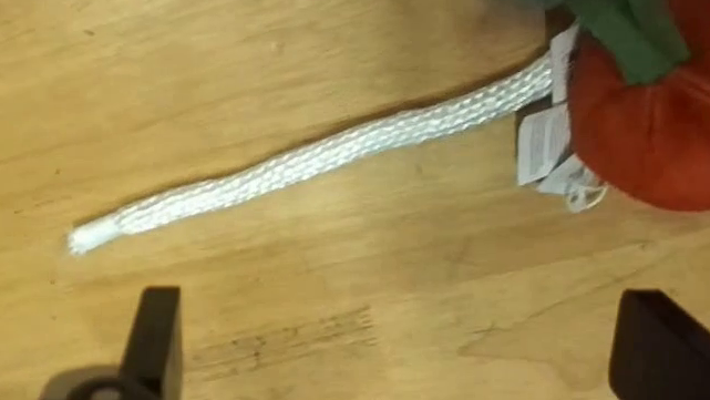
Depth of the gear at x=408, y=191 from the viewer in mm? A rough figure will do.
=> Not in frame
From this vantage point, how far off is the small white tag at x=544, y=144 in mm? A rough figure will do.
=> 322 millimetres
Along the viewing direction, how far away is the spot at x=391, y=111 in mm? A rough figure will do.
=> 330 millimetres
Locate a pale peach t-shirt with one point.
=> Not in view
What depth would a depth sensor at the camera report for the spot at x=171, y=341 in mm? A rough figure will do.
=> 131 millimetres
